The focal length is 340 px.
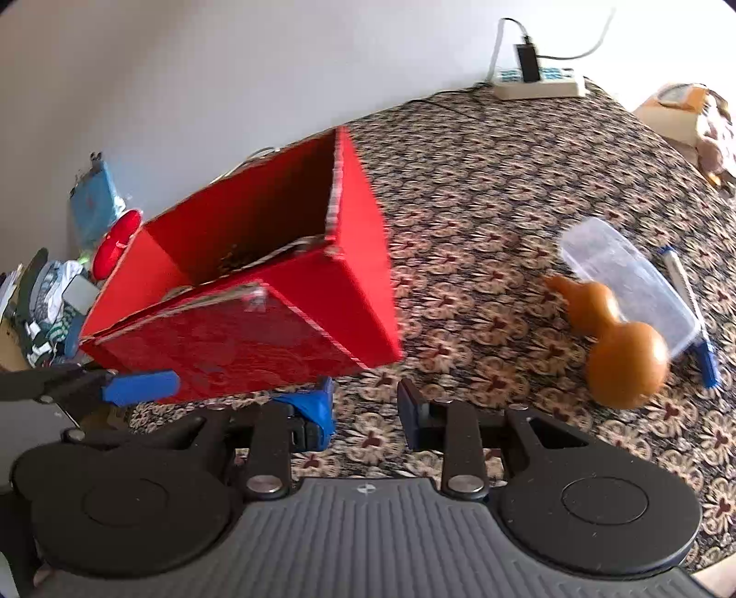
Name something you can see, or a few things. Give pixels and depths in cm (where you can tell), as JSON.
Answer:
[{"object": "orange gourd", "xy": [617, 345], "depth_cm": 16.3}, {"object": "box", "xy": [258, 335], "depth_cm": 22.9}, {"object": "red disc", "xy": [118, 236], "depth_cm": 65.1}, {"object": "pen", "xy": [685, 294]}, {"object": "power strip", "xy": [540, 86], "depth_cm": 44.1}, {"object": "clear plastic tub", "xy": [630, 280]}]

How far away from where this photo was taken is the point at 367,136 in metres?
0.568

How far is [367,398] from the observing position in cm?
26.0

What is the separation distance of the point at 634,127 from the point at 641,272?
12.27 inches

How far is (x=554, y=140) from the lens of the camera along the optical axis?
37.6 centimetres

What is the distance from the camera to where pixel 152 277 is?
0.371m

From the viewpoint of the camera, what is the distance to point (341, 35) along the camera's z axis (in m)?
0.515

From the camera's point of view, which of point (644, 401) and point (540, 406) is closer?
point (644, 401)

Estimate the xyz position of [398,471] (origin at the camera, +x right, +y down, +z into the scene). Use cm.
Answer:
(2.0, 11.7, 21.3)

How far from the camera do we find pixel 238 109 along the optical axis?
0.630 m

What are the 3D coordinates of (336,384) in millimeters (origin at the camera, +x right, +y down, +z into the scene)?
(-26, 70, 277)

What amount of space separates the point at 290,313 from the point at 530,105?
0.519 metres

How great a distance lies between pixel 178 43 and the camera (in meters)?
0.494

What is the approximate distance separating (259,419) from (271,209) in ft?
1.068

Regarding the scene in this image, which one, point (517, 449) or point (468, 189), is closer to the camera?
point (517, 449)

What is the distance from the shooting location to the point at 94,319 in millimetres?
271

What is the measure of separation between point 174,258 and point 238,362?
24.4 cm

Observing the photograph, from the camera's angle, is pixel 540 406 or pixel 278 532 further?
pixel 540 406
